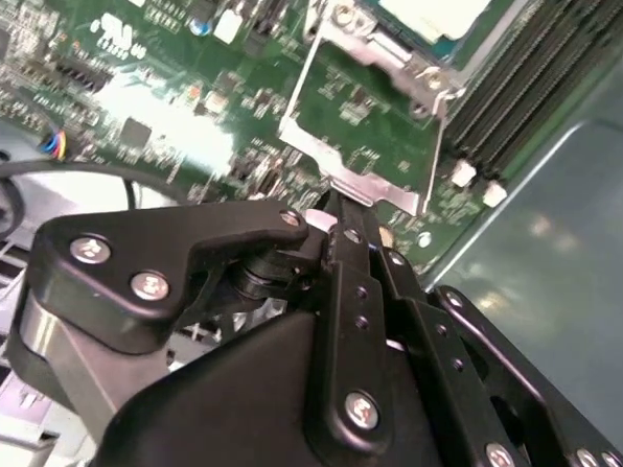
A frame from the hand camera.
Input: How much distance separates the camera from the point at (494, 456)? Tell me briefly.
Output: The point at (494, 456) is at a depth of 65 mm.
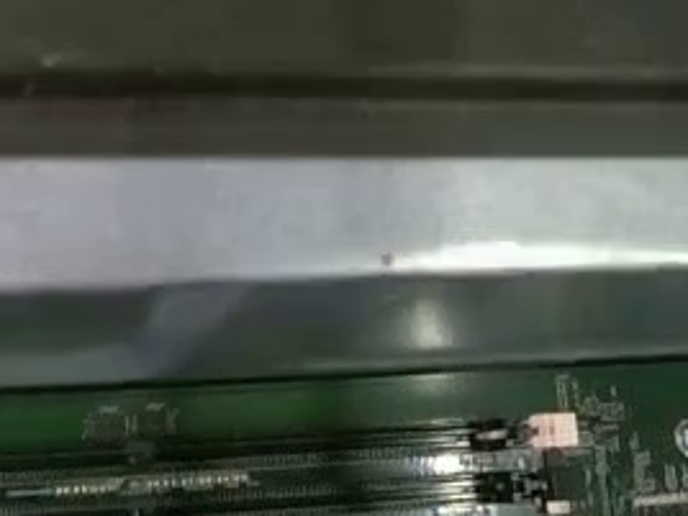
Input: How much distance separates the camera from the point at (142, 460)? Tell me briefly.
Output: The point at (142, 460) is at a depth of 192 mm.
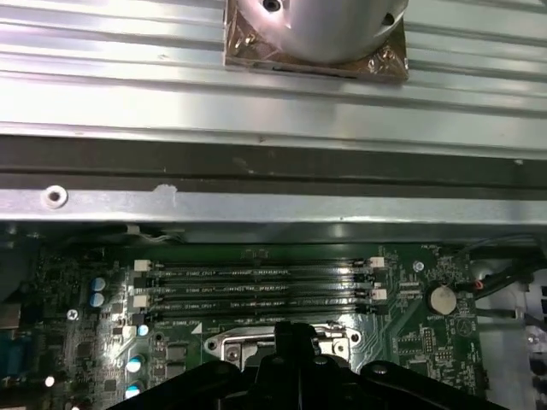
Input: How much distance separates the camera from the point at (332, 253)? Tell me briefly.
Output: The point at (332, 253) is at a depth of 234 mm.
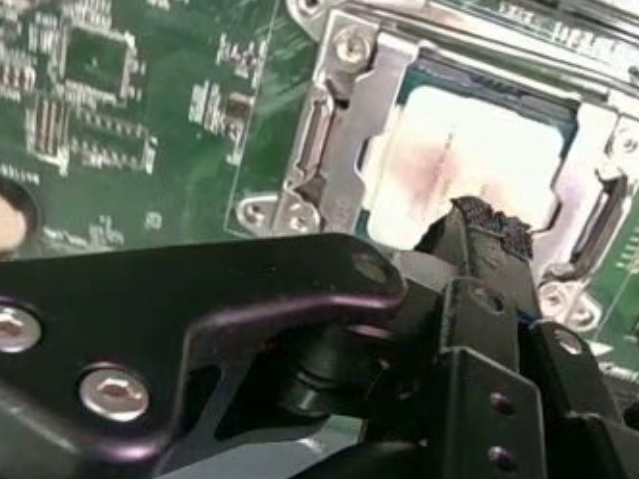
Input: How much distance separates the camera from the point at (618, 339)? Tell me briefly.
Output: The point at (618, 339) is at a depth of 207 mm.
